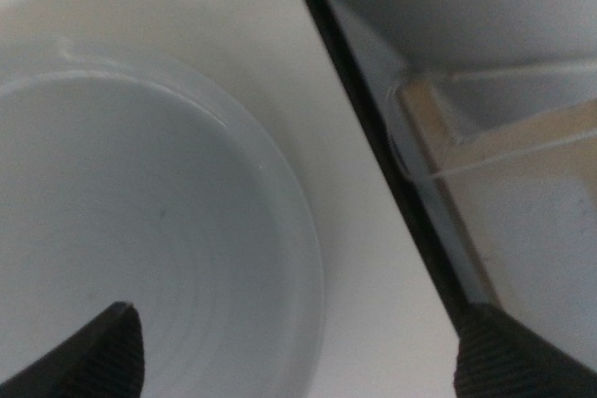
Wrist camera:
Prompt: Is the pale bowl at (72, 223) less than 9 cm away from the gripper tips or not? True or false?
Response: false

